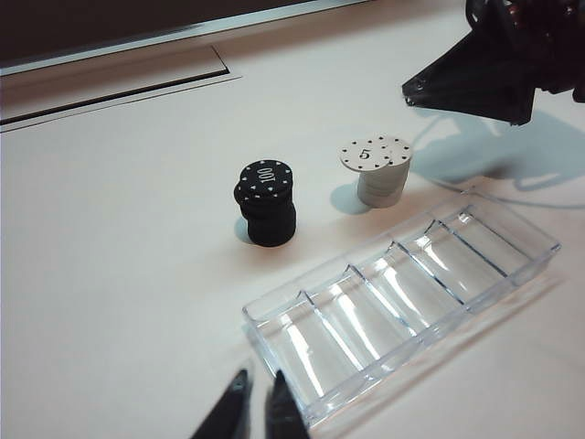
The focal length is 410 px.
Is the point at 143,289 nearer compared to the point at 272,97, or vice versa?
the point at 143,289

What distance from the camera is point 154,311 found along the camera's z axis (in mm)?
283

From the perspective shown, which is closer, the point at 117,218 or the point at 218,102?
the point at 117,218

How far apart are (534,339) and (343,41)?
0.47 m

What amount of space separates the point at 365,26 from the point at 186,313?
51.7 centimetres

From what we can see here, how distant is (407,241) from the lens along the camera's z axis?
0.32 metres

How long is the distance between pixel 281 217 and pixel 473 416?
0.559 ft

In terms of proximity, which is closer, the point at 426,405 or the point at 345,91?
the point at 426,405

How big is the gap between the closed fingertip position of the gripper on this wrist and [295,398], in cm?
15.3

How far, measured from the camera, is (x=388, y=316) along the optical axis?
0.885 ft

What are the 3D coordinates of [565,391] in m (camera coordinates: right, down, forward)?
(0.148, 0.096, 0.232)

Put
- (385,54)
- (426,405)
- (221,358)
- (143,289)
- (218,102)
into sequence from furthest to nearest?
(385,54), (218,102), (143,289), (221,358), (426,405)

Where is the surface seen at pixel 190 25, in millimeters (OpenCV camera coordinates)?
(-156, -279, 595)

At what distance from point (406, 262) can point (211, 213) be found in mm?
163

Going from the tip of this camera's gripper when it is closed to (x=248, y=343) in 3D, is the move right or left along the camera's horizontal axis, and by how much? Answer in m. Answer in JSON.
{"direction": "left", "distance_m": 0.024}

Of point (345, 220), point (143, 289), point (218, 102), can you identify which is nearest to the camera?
point (143, 289)

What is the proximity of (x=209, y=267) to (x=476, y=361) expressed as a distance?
0.619 ft

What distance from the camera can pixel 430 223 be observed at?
33.0cm

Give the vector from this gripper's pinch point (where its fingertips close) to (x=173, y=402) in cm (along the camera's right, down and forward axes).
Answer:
(-6.3, 6.6, 14.3)

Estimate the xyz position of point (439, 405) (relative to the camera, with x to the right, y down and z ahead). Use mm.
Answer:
(77, 102, 230)

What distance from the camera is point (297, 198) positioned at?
359 mm

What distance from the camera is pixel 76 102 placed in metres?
0.49

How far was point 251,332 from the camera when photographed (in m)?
0.27

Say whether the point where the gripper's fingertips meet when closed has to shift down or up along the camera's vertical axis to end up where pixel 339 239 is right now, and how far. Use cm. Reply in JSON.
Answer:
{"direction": "up", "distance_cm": 2.4}

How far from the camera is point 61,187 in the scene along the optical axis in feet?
1.25

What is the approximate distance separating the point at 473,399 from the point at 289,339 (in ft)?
0.36

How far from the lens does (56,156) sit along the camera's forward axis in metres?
0.42
